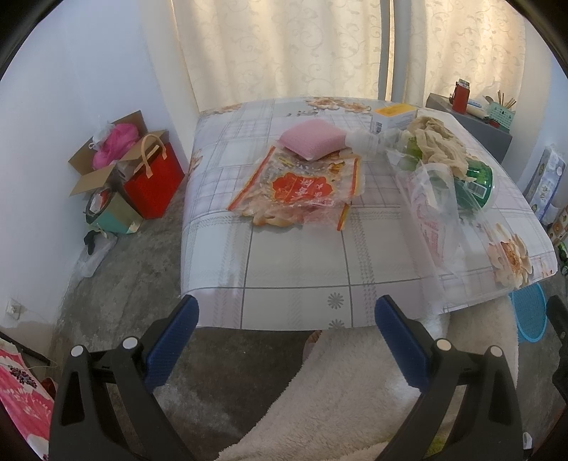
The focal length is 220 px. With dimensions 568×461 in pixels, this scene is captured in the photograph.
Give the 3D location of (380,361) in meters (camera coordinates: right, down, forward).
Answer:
(0.081, 0.103, 0.151)

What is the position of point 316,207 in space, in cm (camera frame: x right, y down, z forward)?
(3.7, -3.6, 25.1)

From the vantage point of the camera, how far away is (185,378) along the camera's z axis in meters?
0.542

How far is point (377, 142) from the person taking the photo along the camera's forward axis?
0.849 ft

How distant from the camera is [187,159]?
1.075m

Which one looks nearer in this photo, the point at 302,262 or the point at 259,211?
the point at 302,262

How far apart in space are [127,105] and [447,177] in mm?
1319

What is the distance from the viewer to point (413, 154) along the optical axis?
0.217m

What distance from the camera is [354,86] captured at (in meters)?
0.875

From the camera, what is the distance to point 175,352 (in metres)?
0.075

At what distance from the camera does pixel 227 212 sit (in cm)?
25.9

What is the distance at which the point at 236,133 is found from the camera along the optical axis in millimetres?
397

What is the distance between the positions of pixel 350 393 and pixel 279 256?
146 mm

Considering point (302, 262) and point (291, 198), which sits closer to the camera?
point (302, 262)

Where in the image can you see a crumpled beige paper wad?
(437, 142)

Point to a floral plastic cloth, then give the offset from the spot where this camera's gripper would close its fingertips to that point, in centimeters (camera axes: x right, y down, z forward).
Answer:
(295, 270), offset (1.0, -0.5, 7.4)

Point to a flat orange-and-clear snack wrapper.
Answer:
(302, 192)

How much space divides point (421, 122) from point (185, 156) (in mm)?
1143

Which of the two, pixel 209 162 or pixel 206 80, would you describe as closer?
pixel 209 162

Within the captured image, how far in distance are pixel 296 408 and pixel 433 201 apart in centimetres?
21.2
